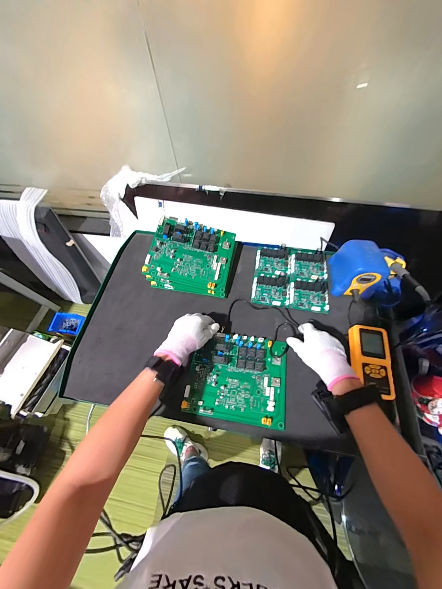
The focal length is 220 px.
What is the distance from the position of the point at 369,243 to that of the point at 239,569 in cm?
56.7

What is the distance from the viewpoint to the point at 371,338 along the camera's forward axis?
0.47m

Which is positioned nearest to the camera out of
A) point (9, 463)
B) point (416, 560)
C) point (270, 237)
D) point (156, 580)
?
point (156, 580)

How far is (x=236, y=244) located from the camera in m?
0.59

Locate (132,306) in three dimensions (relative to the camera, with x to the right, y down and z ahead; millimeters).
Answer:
(-224, 31, 551)

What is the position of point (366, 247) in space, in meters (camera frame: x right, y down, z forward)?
(0.320, -0.102, 0.478)

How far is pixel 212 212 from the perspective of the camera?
871 mm

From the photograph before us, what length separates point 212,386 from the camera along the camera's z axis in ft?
1.49

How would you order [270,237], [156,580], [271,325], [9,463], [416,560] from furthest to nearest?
1. [9,463]
2. [270,237]
3. [271,325]
4. [416,560]
5. [156,580]

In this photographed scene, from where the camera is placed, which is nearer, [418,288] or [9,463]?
[418,288]

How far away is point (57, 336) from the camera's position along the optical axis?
1208 mm

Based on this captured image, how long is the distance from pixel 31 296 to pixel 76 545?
57.16 inches

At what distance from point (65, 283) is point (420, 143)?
2.00 metres

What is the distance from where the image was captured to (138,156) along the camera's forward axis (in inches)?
64.52

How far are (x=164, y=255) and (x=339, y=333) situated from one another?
45.2cm

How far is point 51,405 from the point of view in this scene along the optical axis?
1.00 metres

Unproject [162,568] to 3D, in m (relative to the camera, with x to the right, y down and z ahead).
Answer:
(-0.054, 0.252, 0.200)

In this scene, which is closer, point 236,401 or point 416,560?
point 416,560

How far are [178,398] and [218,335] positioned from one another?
0.511ft

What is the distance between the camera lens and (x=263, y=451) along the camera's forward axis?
103.6 centimetres

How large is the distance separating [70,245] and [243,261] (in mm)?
1035

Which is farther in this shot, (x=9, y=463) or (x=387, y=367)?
(x=9, y=463)

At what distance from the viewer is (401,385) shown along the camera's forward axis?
47.9 centimetres
